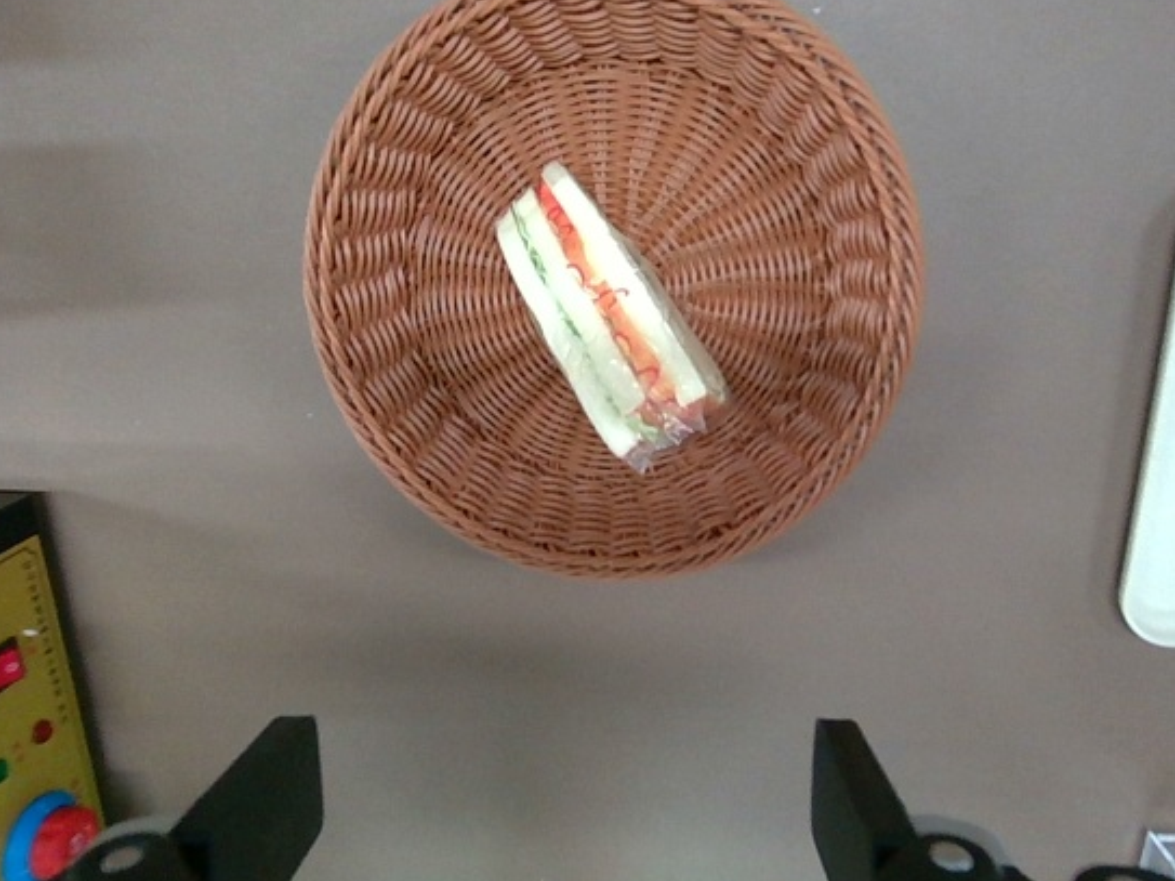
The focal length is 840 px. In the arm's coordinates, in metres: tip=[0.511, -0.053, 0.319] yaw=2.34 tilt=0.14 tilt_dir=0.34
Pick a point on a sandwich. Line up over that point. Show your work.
Sandwich: at (611, 321)
Spot straight below the gripper: (628, 461)
Error right in the picture ≈ -0.009 m
Error up in the picture ≈ 0.051 m
Picture right, in the arm's axes = (cos(yaw), sin(yaw)) = (cos(2.34), sin(2.34)) = (-0.696, 0.718)
Picture up, in the arm's axes = (-sin(yaw), cos(yaw)) = (-0.718, -0.696)
Move = error right × picture right + error up × picture up = -0.009 × (-0.696, 0.718) + 0.051 × (-0.718, -0.696) = (-0.030, -0.042) m
Target = tip + move = (0.511, -0.053) + (-0.030, -0.042) = (0.481, -0.095) m
Length of the move = √((-0.030)² + (-0.042)²) = 0.052 m
Lined up before moving (within 0.02 m)? 0.052 ≥ 0.02, so no
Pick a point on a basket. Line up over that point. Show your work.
Basket: at (803, 126)
Spot straight below the gripper: (628, 461)
Error right in the picture ≈ 0.078 m
Error up in the picture ≈ 0.133 m
Picture right, in the arm's axes = (cos(yaw), sin(yaw)) = (cos(2.34), sin(2.34)) = (-0.696, 0.718)
Picture up, in the arm's axes = (-sin(yaw), cos(yaw)) = (-0.718, -0.696)
Move = error right × picture right + error up × picture up = 0.078 × (-0.696, 0.718) + 0.133 × (-0.718, -0.696) = (-0.150, -0.037) m
Target = tip + move = (0.511, -0.053) + (-0.150, -0.037) = (0.361, -0.090) m
Length of the move = √((-0.150)² + (-0.037)²) = 0.154 m
Lined up before moving (within 0.02 m)? 0.154 ≥ 0.02, so no
